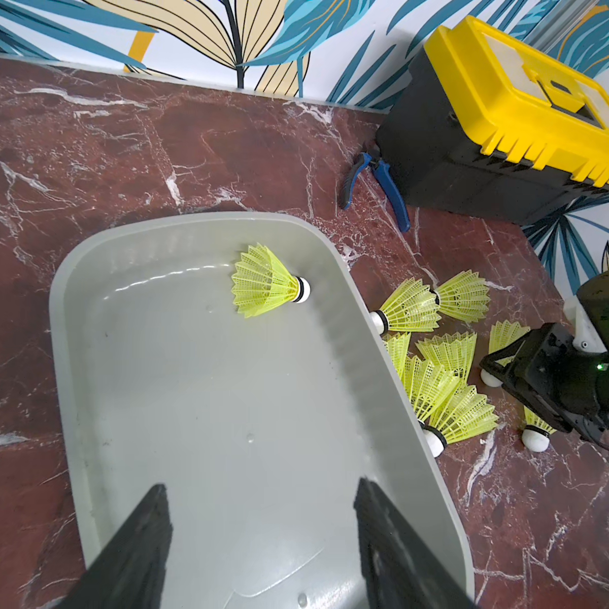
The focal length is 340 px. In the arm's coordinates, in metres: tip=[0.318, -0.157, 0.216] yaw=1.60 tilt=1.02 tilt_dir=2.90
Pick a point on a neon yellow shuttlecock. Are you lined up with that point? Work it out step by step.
Neon yellow shuttlecock: pixel (462, 295)
Going straight down, the gripper lands at: (156, 499)
Offset right in the picture ~ 0.342 m
Offset up in the picture ~ 0.213 m
Picture right, in the arm's axes = (cos(yaw), sin(yaw)) = (cos(1.60), sin(1.60)) = (-0.029, 1.000)
Picture up, in the arm's axes = (-sin(yaw), cos(yaw)) = (-1.000, -0.029)
Move = offset right * picture right + offset up * picture up = 0.342 * (-0.029, 1.000) + 0.213 * (-1.000, -0.029) = (-0.223, 0.336) m
Goal = tip + move = (0.318, -0.157) + (-0.223, 0.336) = (0.095, 0.179) m
Length of the move = sqrt((-0.223)**2 + 0.336**2) = 0.403 m
Lined up (within 0.02 m)? 0.403 >= 0.02, so no
